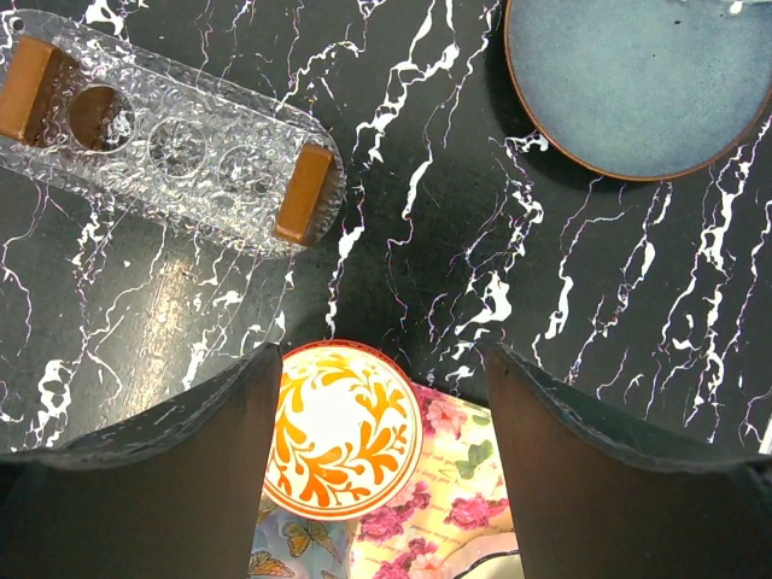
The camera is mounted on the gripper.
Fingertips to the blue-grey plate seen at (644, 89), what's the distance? Around 13.6 inches.
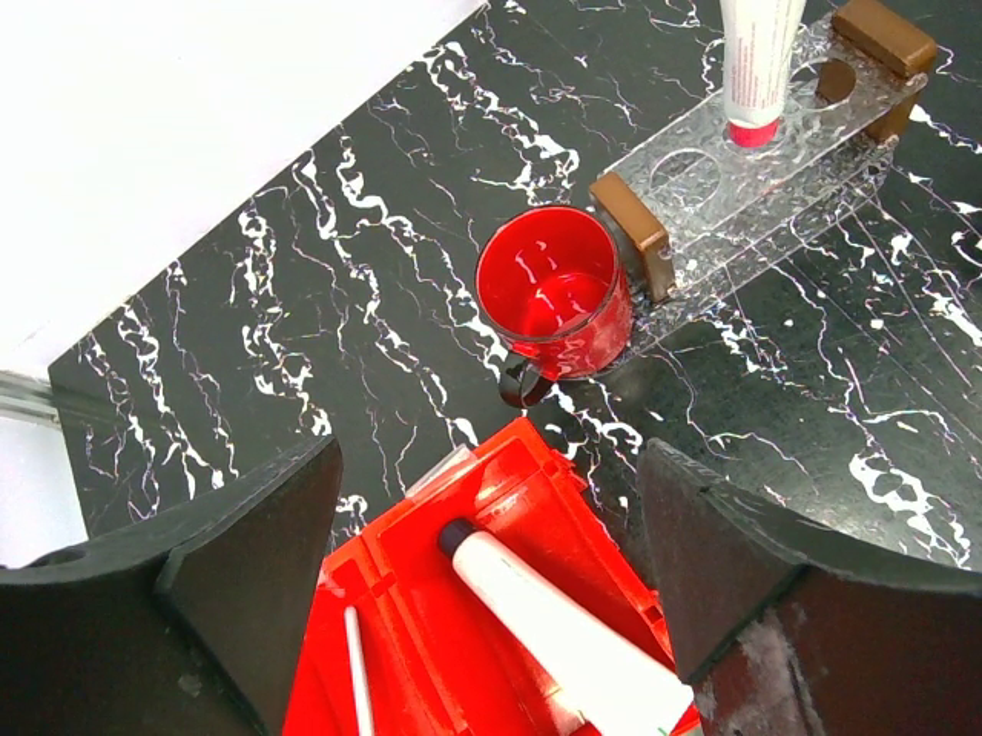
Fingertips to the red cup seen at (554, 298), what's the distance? Around 11.3 inches.
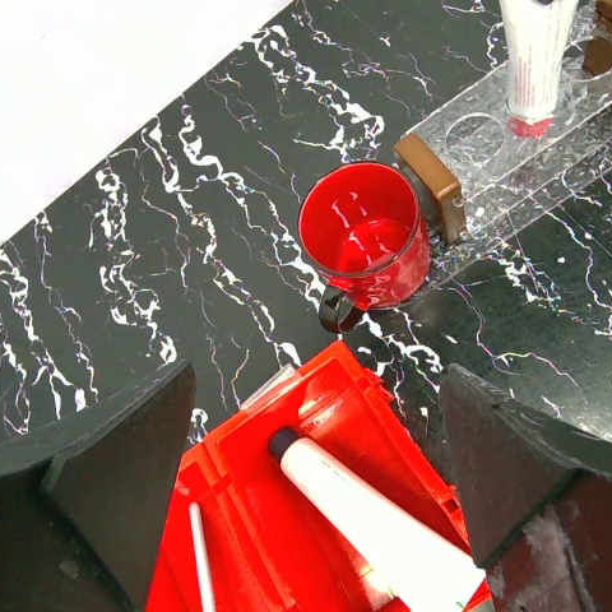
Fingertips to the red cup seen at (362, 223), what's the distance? Around 11.1 inches.
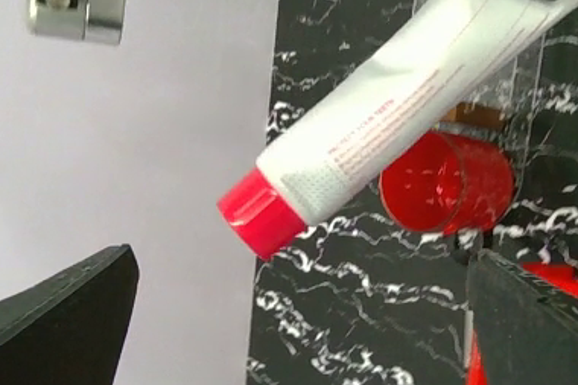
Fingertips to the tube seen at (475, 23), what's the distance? Around 4.0 inches.
